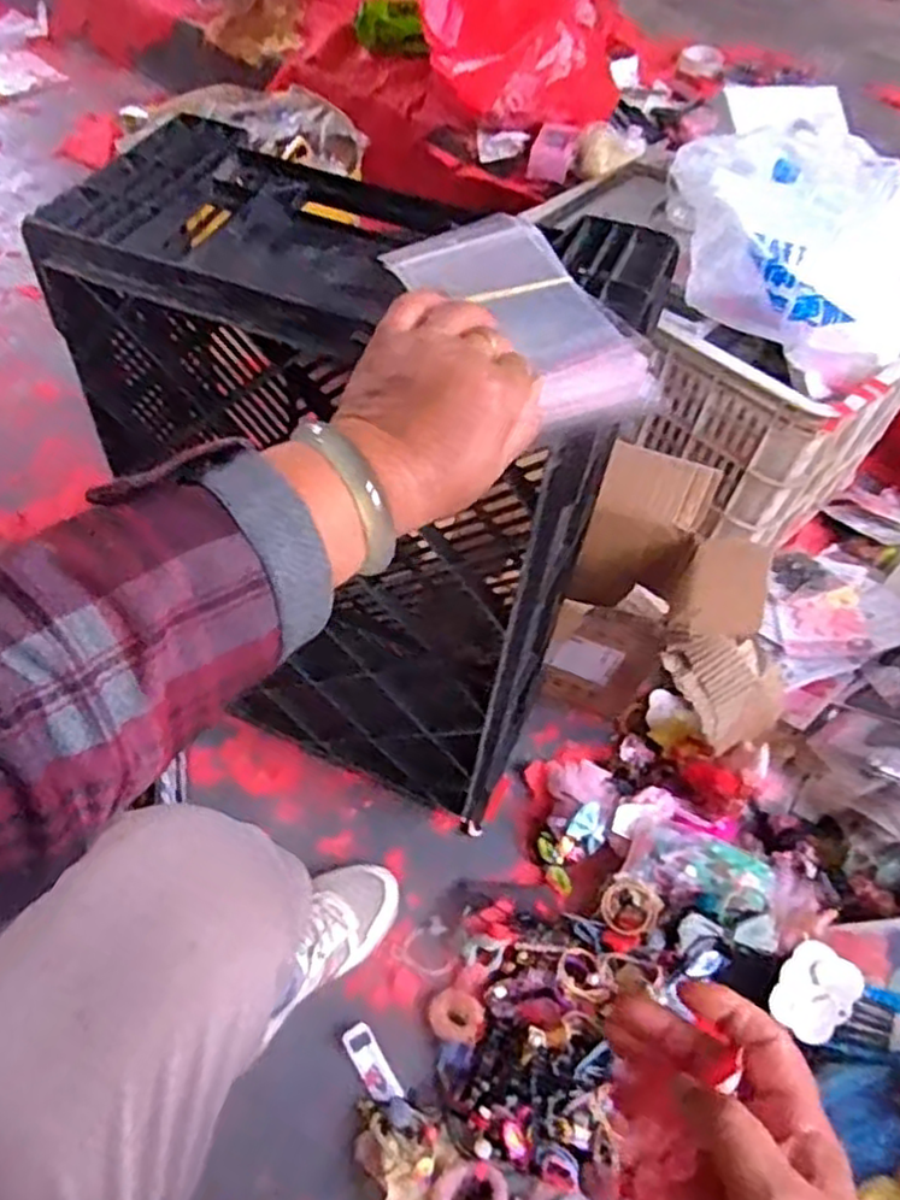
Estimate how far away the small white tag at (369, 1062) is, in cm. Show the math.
Edge pixels: (350, 1026), (391, 1102)
Actual size ≈ 8.0 cm
Apparent size = √((391 - 350)² + (1102 - 1026)²) = 86 px
Focal length ≈ 820 px
Depth = focal length · actual size / apparent size = 820 · 8.0 / 86 = 76.3 cm
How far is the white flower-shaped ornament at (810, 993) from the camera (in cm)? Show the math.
Edge pixels: (849, 960), (794, 1037)
Actual size ≈ 8.8 cm
Apparent size = √((849 - 794)² + (1037 - 960)²) = 95 px
Depth = focal length · actual size / apparent size = 820 · 8.8 / 95 = 76.0 cm
